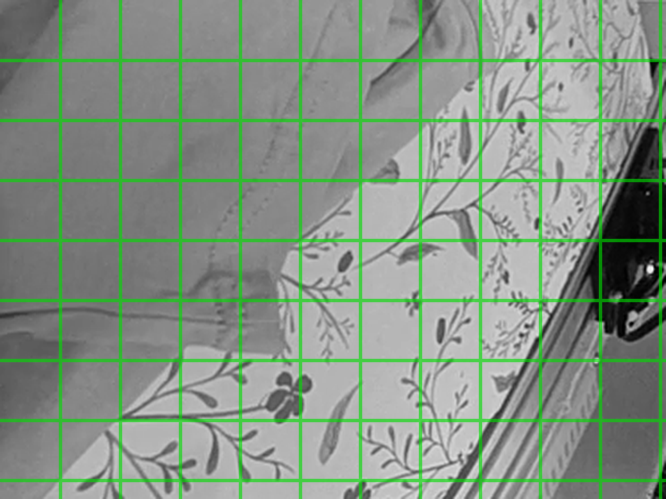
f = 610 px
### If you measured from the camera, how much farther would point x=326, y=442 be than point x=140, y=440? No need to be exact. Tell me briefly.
6 centimeters behind.

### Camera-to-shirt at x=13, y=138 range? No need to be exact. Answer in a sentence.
The shirt at x=13, y=138 sits about 11 centimeters away.

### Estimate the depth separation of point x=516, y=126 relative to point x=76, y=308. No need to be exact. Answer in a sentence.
I'd say 17 centimeters.

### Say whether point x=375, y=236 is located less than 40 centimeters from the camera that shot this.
yes

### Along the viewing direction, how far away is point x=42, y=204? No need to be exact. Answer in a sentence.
I'd say 11 centimeters.

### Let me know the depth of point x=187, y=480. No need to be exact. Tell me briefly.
Roughly 16 centimeters.

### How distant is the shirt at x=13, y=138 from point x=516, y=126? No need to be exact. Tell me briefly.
24 centimeters or so.

